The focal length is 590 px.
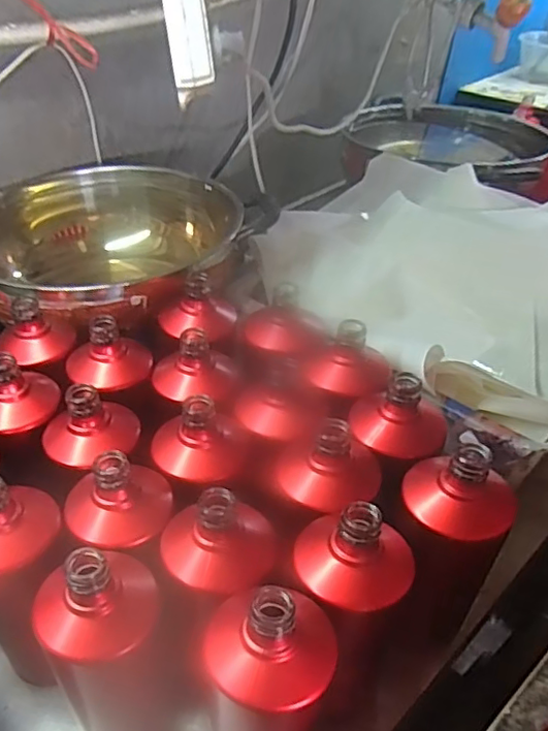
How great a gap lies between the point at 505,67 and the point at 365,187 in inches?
36.07

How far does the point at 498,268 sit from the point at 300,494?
465 mm

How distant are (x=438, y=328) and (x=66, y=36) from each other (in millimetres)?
545

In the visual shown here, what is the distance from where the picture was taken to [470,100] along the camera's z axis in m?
1.588

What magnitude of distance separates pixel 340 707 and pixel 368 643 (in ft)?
0.194

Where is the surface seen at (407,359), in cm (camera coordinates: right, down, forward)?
(12.3, 0.3, 58.4)

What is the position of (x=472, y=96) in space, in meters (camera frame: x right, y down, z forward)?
(0.456, -0.606, 1.588)

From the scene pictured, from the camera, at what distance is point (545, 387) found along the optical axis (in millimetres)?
675

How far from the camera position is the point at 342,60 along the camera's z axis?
1.225 metres

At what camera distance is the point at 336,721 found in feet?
1.478

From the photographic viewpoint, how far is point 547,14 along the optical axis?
1.743 meters

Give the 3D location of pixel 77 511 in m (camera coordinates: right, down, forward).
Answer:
(-0.144, 0.109, 0.410)

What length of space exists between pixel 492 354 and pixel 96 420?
456mm

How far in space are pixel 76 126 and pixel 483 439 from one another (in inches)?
26.25

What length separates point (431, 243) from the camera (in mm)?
811

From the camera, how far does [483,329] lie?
72.7cm

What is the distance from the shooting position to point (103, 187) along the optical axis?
2.658 feet

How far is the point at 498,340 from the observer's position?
716mm
